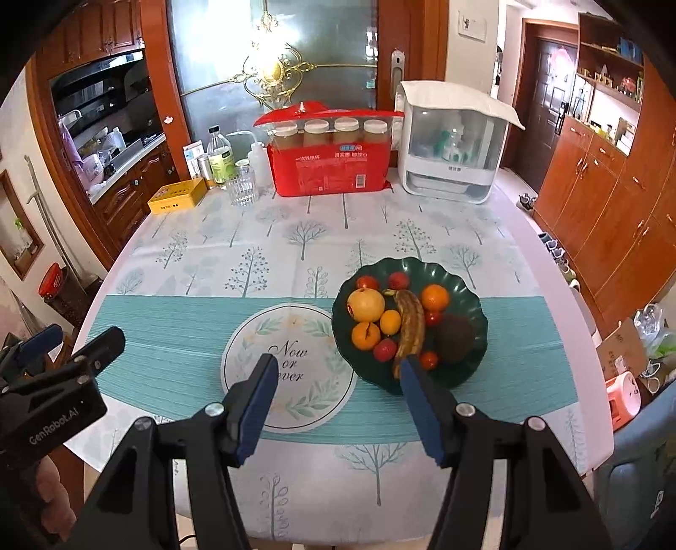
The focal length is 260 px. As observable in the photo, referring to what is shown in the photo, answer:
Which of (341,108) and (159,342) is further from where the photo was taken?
(341,108)

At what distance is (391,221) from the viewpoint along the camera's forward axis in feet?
1.820

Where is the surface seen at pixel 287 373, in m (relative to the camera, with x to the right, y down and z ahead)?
(-0.072, 0.117, 0.349)

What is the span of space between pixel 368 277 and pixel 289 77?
24.49 inches

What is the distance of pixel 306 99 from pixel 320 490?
2.881 ft

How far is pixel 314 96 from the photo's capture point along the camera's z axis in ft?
1.937

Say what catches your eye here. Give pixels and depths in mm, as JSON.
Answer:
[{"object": "browned banana", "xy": [411, 326], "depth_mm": 344}, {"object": "dark brown avocado-like fruit", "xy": [455, 337], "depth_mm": 314}, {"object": "sticker", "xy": [350, 309], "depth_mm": 372}, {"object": "dark green scalloped fruit plate", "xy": [460, 300], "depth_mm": 398}, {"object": "round white placemat", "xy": [292, 368], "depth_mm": 354}]

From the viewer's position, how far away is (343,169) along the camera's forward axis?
569 millimetres

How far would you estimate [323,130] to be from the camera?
48.9 cm

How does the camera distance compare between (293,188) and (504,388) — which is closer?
(504,388)

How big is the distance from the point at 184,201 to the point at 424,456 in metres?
0.810

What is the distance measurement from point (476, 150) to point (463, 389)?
0.540m

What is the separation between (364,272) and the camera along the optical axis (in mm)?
429

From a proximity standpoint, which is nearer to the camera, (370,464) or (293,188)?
(370,464)

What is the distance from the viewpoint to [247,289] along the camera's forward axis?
445 millimetres

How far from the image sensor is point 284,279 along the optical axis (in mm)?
459

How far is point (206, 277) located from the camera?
466mm

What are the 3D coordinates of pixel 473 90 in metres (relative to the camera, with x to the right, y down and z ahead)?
(0.314, -0.467, 0.405)
